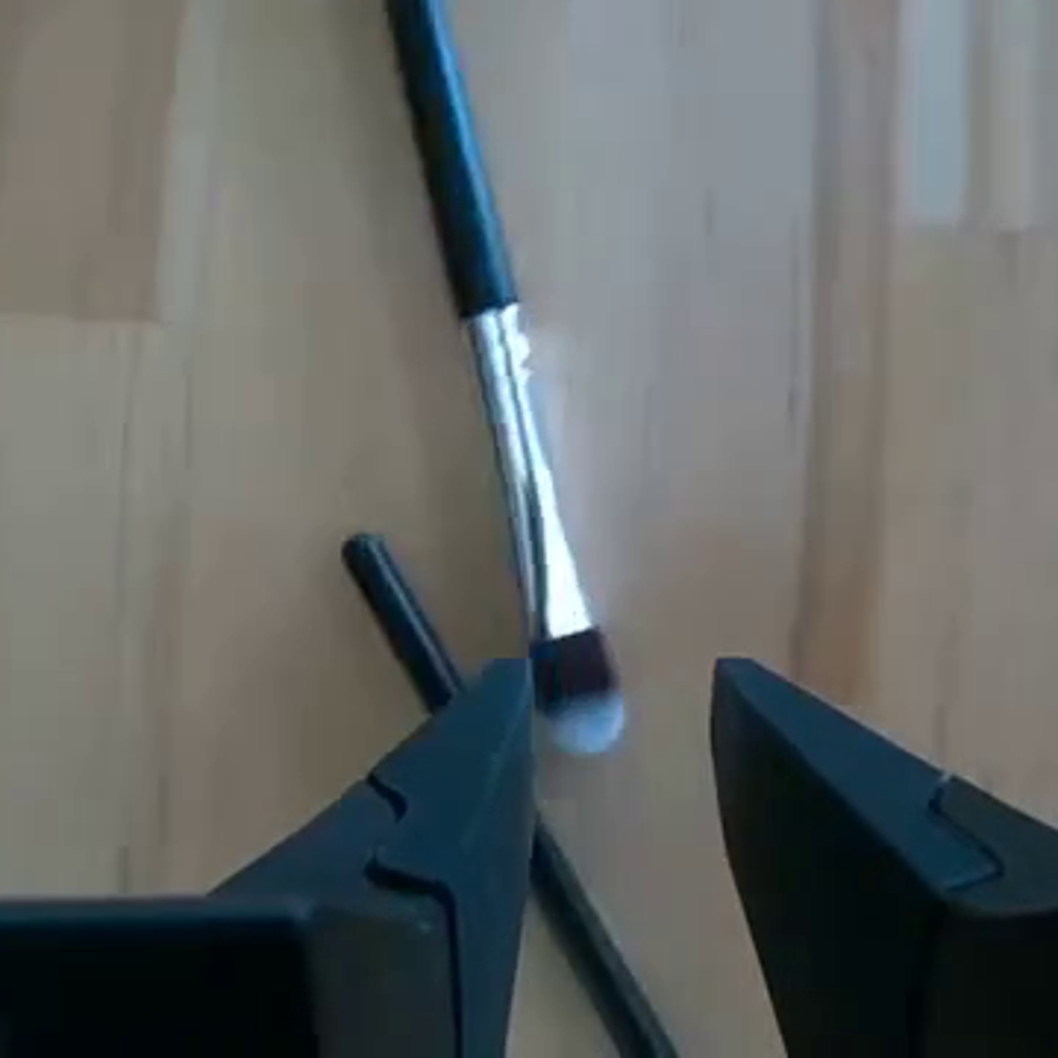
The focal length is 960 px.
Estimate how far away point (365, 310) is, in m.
0.12
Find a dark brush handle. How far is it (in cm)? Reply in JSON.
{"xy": [459, 201], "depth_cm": 11.9}
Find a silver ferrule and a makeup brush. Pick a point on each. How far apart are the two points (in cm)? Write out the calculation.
Silver ferrule: at (501, 342), depth ~ 11.9 cm
Makeup brush: at (577, 686), depth ~ 11.7 cm
Gap across the image ~ 4.4 cm
Depth gap = 11.9 - 11.7 = 0.2 cm
Straight-line distance = sqrt(gap across the image**2 + depth gap**2) = sqrt(4.4**2 + 0.2**2) = 4.4 cm
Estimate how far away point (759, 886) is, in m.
0.09
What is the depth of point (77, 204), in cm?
11.9
